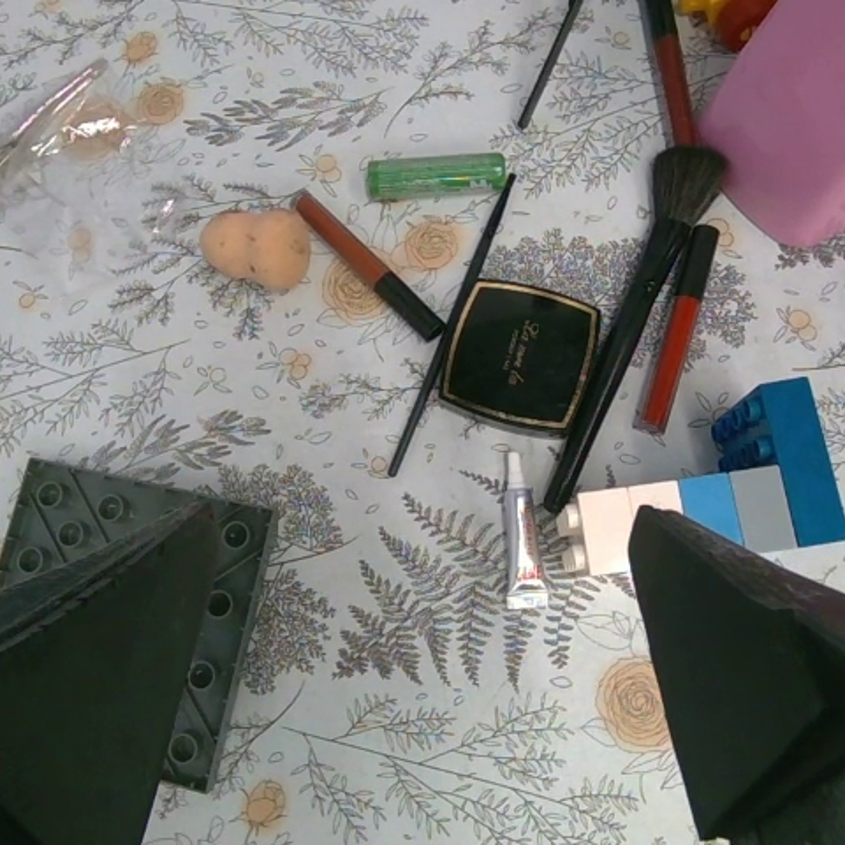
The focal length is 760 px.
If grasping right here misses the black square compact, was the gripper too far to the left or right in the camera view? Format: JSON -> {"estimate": "left"}
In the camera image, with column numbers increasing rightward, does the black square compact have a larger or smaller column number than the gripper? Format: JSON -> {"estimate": "larger"}
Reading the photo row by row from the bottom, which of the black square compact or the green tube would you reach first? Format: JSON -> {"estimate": "the black square compact"}
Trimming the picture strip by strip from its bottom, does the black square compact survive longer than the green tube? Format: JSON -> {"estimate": "no"}
